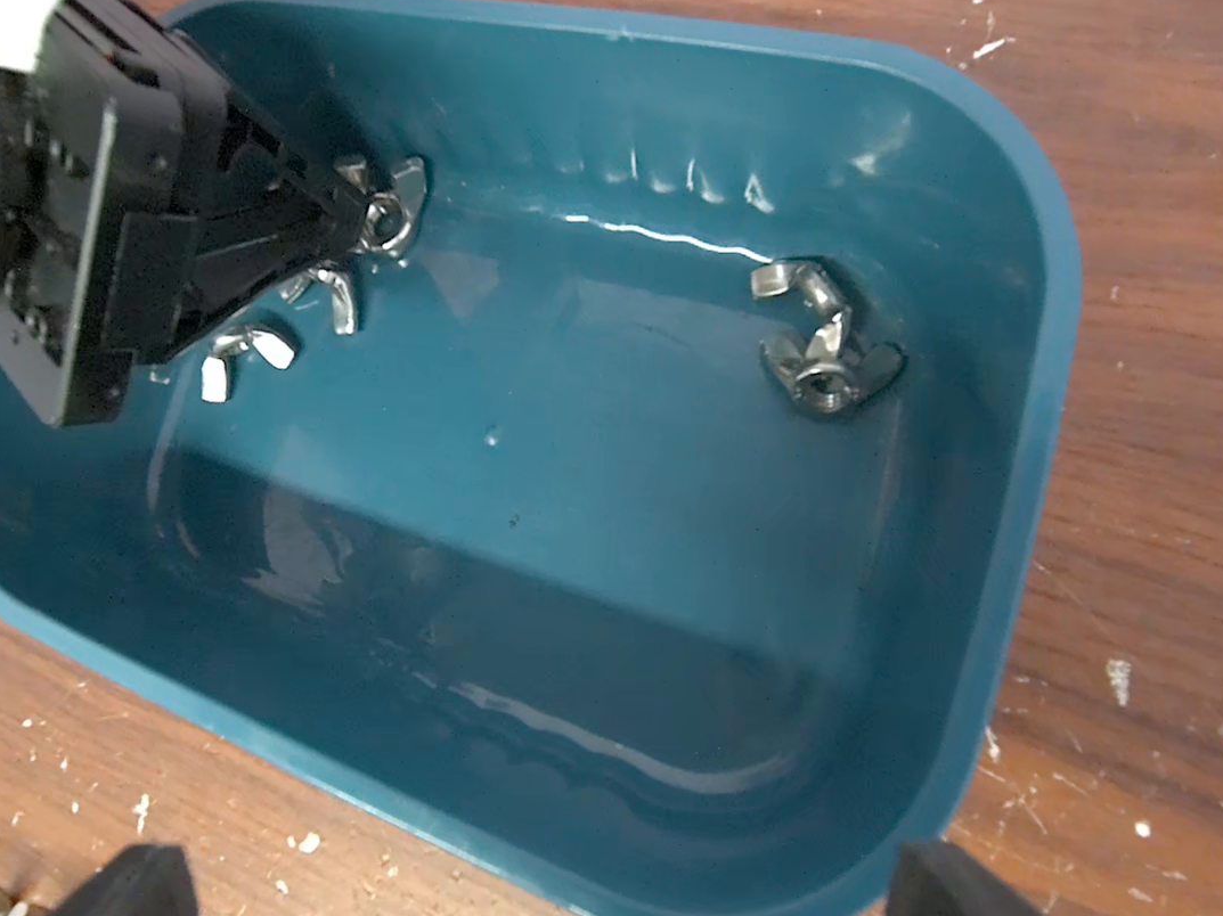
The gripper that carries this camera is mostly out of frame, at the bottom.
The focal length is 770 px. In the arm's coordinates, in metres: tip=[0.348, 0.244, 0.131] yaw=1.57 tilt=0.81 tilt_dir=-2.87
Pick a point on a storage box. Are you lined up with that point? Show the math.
Storage box: at (562, 504)
Going straight down, the gripper lands at: (616, 812)
Offset right in the image ≈ -0.015 m
Offset up in the image ≈ 0.073 m
Image right, in the arm's axes = (cos(yaw), sin(yaw)) = (cos(1.57), sin(1.57)) = (0.001, 1.000)
Image up, in the arm's axes = (-sin(yaw), cos(yaw)) = (-1.000, 0.001)
Move = offset right × image right + offset up × image up = -0.015 × (0.001, 1.000) + 0.073 × (-1.000, 0.001) = (-0.073, -0.015) m
Goal = tip + move = (0.348, 0.244) + (-0.073, -0.015) = (0.275, 0.229) m
Distance to move = √((-0.073)² + (-0.015)²) = 0.075 m
Lined up (within 0.02 m)? 0.075 ≥ 0.02, so no
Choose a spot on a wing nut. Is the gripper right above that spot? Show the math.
Wing nut: at (385, 217)
Going straight down, the gripper lands at: (616, 812)
Offset right in the image ≈ -0.069 m
Offset up in the image ≈ 0.163 m
Image right, in the arm's axes = (cos(yaw), sin(yaw)) = (cos(1.57), sin(1.57)) = (0.001, 1.000)
Image up, in the arm's axes = (-sin(yaw), cos(yaw)) = (-1.000, 0.001)
Move = offset right × image right + offset up × image up = -0.069 × (0.001, 1.000) + 0.163 × (-1.000, 0.001) = (-0.163, -0.069) m
Goal = tip + move = (0.348, 0.244) + (-0.163, -0.069) = (0.185, 0.175) m
Distance to move = √((-0.163)² + (-0.069)²) = 0.177 m
Lined up (within 0.02 m)? 0.177 ≥ 0.02, so no
